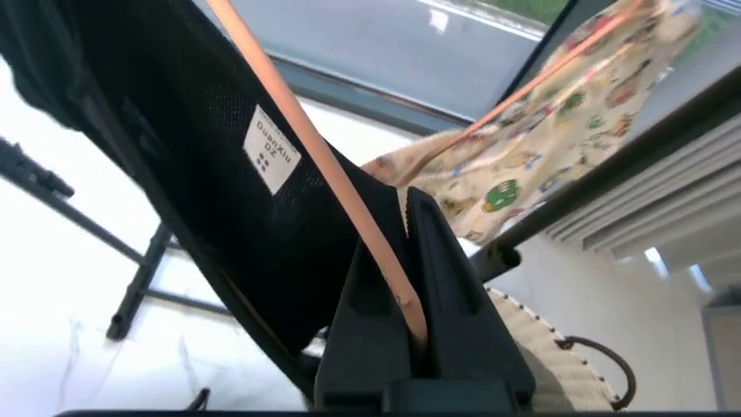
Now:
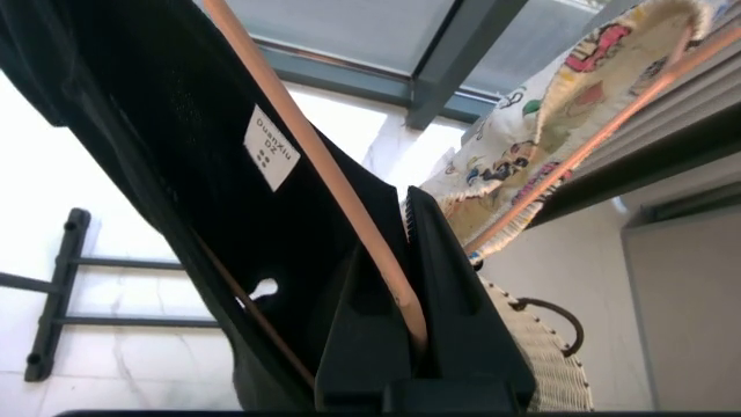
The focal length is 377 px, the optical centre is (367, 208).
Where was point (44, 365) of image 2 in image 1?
[123, 327]
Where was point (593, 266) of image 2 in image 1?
[665, 342]
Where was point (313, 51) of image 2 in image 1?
[394, 93]
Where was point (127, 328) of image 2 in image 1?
[194, 310]
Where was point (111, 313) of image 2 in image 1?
[184, 293]
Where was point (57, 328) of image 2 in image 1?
[139, 297]
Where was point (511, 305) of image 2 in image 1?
[556, 341]
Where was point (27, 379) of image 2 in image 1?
[108, 335]
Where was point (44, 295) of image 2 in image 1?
[137, 266]
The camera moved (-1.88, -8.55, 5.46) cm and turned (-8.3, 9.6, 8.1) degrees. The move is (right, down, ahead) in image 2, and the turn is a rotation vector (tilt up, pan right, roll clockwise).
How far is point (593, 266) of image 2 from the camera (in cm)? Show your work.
Same point in image 1: (665, 342)
Lens distortion: small
Corrected for the turn = (665, 342) rotated by (8.3, -9.6, -8.1) degrees = (577, 240)
Shift in y = 240 - 266 = -26 px
Pixels from centre = 240 - 208 = 32 px
Depth = (focal length * move down - pixels from centre * move ahead) / shift = (377 * (-8.55) - 32 * 5.46) / (-26) = (-3223.35 - 174.72) / (-26) = -3398.07 / (-26) = 130.7 cm
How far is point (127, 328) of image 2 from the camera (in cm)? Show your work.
Same point in image 1: (194, 310)
Lens distortion: small
Corrected for the turn = (194, 310) rotated by (8.3, -9.6, -8.1) degrees = (132, 289)
Shift in y = 289 - 328 = -39 px
Pixels from centre = 289 - 208 = 81 px
Depth = (focal length * move down - pixels from centre * move ahead) / shift = (377 * (-8.55) - 81 * 5.46) / (-39) = (-3223.35 - 442.26) / (-39) = -3665.61 / (-39) = 94.0 cm
